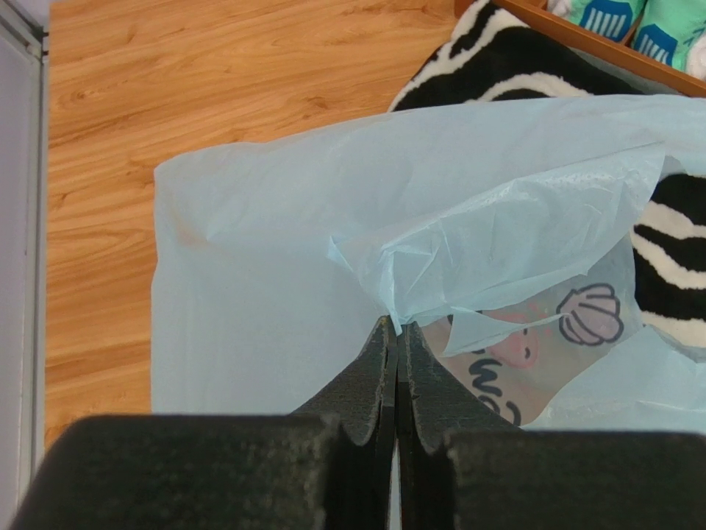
Query: which of the spot at pixel (9, 29) and the spot at pixel (123, 358) does the camera see from farther away
Result: The spot at pixel (9, 29)
Query: Which one is more distant from the lens: the spot at pixel (165, 115) or the spot at pixel (106, 344)?
Result: The spot at pixel (165, 115)
Query: What distance separates the spot at pixel (217, 92) from the camera? [cm]
Result: 52 centimetres
